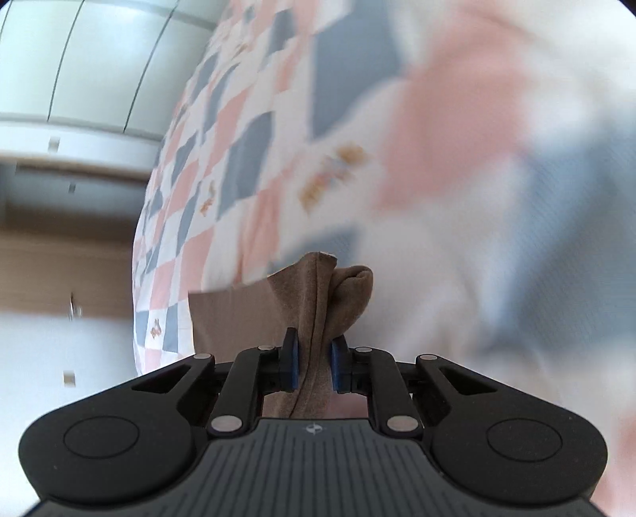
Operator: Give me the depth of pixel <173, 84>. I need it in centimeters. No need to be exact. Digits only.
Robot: 151
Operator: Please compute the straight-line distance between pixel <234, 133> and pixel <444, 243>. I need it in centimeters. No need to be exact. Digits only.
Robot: 43
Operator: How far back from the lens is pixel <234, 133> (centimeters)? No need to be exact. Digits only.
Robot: 47
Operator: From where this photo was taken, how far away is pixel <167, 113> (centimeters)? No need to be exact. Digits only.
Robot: 166
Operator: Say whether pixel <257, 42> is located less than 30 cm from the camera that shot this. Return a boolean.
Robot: False
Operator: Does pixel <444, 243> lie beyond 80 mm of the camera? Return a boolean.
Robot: True
